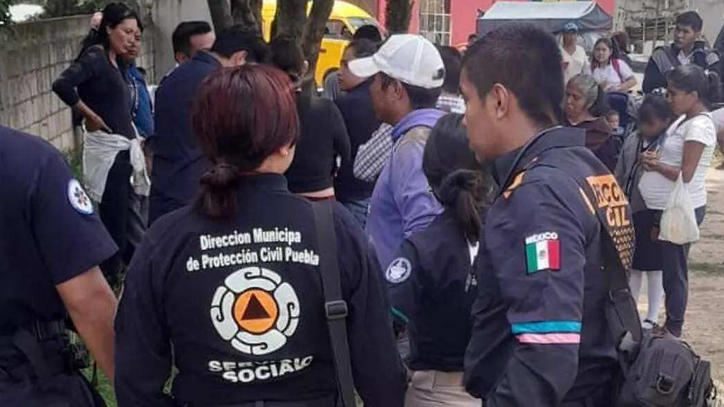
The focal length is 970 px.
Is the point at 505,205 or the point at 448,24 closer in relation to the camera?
the point at 505,205

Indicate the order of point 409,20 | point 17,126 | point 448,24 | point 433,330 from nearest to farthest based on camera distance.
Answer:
point 433,330 → point 17,126 → point 409,20 → point 448,24

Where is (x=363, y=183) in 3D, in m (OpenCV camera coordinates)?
(0.01, -0.10, 4.96)

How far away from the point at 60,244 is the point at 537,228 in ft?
3.53

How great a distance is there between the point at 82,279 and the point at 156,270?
12.5 inches

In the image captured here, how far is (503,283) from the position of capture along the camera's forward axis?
2.00 metres

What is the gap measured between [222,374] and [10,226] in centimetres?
61

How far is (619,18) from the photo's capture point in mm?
26662

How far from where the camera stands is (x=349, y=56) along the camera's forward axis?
6.09 meters

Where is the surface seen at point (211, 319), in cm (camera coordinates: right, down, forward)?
(-31, 24, 201)

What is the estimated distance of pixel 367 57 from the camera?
394 centimetres

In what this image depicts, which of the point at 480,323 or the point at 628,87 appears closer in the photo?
the point at 480,323

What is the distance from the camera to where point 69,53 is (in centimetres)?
1013

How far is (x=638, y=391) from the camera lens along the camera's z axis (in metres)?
2.03

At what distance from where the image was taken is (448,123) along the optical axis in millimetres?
2854

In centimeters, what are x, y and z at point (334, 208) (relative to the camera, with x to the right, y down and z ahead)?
(-6, 1, 210)

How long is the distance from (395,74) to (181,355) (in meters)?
1.88

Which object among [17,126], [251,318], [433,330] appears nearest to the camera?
[251,318]

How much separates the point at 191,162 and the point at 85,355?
2351mm

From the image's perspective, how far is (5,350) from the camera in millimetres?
2242

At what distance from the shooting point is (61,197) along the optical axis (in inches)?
88.0

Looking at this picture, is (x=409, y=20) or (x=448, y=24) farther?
(x=448, y=24)

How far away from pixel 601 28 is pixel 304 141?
1396cm
